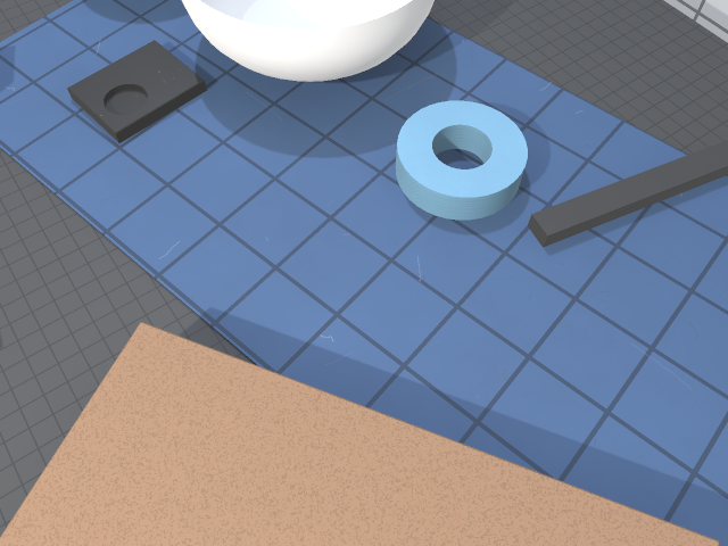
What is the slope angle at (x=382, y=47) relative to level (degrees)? 76°
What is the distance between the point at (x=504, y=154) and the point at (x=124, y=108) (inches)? 8.7 inches
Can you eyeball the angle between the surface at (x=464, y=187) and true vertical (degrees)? 90°
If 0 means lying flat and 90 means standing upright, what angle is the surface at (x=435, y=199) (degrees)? 90°
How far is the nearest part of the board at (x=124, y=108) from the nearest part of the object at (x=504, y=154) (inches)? 4.9 inches
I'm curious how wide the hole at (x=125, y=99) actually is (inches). 1.0 inches
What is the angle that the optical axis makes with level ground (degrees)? 58°
